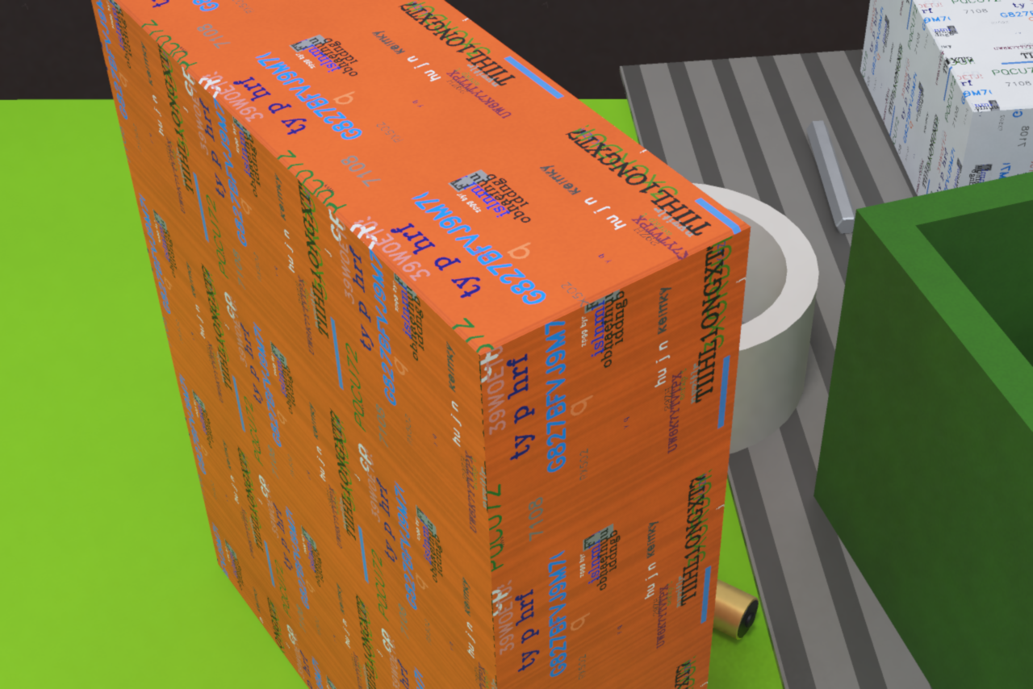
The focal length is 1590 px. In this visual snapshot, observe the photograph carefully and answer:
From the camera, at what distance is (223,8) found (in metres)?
0.361

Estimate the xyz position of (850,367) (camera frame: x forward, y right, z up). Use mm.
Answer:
(482, 101, -7)

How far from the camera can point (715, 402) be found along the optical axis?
1.061ft

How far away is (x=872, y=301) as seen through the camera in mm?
456

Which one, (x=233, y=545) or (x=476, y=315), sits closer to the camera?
(x=476, y=315)

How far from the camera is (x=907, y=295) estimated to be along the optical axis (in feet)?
1.425

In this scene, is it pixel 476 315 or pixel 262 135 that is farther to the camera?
pixel 262 135

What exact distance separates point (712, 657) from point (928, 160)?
0.251 m

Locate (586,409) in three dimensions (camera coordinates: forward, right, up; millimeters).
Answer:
(299, 13, -12)

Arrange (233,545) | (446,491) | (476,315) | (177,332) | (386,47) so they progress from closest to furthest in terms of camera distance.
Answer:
1. (476,315)
2. (446,491)
3. (386,47)
4. (177,332)
5. (233,545)

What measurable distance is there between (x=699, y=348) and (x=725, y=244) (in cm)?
2.4

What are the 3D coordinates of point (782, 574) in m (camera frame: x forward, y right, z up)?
(0.508, 0.085, -0.074)

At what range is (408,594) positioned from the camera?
36.0cm

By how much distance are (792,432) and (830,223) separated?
124mm

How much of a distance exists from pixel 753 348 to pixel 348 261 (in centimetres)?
24.0

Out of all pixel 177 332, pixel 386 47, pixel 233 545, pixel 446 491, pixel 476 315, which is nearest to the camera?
pixel 476 315

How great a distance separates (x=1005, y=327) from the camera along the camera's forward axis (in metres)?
0.488

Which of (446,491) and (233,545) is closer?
(446,491)

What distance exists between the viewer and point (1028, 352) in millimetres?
499

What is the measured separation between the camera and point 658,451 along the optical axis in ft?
1.054

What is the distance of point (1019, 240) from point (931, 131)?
0.581 feet

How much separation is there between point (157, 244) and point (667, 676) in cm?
17.4

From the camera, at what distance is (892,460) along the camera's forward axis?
46.7 centimetres
